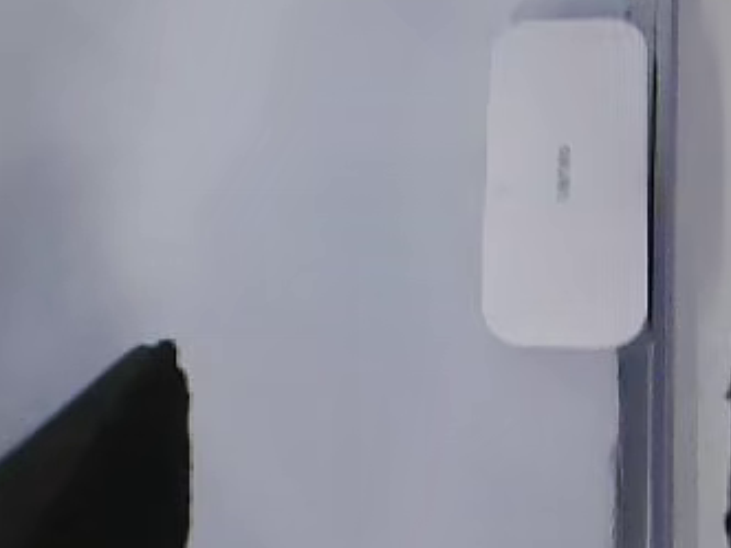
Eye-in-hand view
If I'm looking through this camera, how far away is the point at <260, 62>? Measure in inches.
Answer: 18.9 inches, roughly.
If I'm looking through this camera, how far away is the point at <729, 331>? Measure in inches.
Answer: 16.5 inches, roughly.
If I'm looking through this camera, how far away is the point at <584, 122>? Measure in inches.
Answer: 15.9 inches, roughly.
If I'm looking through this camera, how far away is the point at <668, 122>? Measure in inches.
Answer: 17.0 inches, roughly.
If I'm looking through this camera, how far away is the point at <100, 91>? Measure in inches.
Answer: 19.6 inches, roughly.
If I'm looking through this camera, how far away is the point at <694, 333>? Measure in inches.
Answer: 16.6 inches, roughly.
